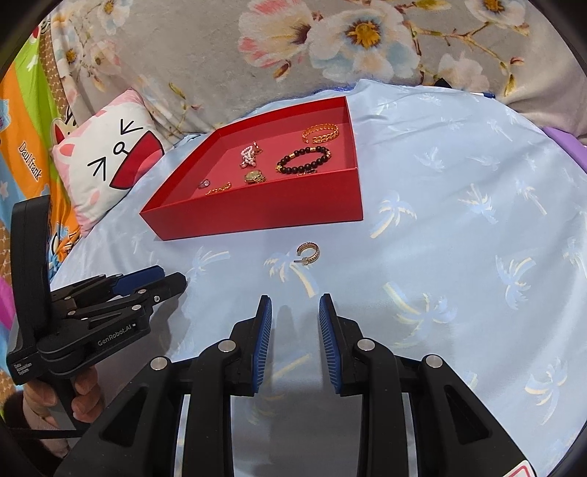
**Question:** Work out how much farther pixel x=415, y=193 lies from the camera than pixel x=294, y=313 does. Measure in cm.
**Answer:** That's about 4.1 cm.

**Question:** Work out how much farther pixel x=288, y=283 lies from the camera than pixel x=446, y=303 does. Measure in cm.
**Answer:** That's about 4.8 cm.

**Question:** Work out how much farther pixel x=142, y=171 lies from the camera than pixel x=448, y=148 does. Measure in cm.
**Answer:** That's about 27.6 cm.

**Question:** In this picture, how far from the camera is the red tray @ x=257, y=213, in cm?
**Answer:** Roughly 19.4 cm.

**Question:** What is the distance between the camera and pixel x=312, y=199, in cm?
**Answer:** Around 17.3 cm.

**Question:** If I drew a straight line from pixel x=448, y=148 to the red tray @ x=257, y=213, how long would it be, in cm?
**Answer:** Roughly 24.3 cm.

